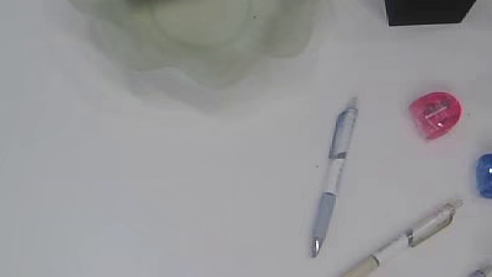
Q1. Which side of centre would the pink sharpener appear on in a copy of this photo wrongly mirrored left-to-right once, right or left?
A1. left

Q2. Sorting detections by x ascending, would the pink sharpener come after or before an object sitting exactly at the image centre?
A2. after

